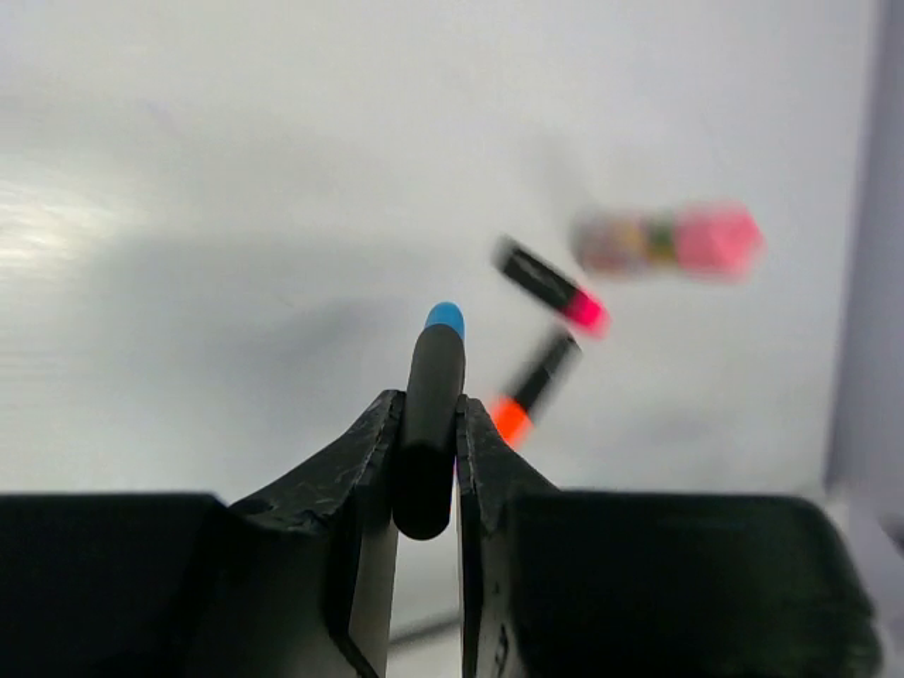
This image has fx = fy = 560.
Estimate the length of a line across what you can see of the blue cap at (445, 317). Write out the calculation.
Real span ≈ 1.2 cm
Edges: (430, 313), (464, 323)
Span in pixels = √((464 − 430)² + (323 − 313)²) = 35 px
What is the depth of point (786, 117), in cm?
55.9
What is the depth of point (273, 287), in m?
0.32
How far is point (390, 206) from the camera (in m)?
0.35
